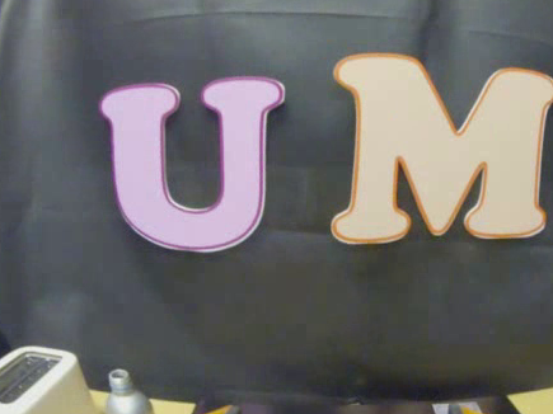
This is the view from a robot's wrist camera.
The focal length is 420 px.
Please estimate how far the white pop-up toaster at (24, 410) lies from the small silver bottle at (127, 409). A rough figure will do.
My estimate is 13 cm.
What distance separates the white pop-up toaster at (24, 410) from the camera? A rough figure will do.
The camera is 35 cm from the white pop-up toaster at (24, 410).
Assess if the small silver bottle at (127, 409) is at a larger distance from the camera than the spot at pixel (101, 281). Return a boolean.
False
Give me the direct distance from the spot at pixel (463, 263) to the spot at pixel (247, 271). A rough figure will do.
35 cm
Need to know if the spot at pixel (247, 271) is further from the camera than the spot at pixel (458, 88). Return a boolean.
True
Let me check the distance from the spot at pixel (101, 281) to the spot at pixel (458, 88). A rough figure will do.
Roughly 69 cm.
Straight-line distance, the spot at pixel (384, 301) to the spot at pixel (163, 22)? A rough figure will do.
~64 cm
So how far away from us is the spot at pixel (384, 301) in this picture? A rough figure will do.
63 cm from the camera.
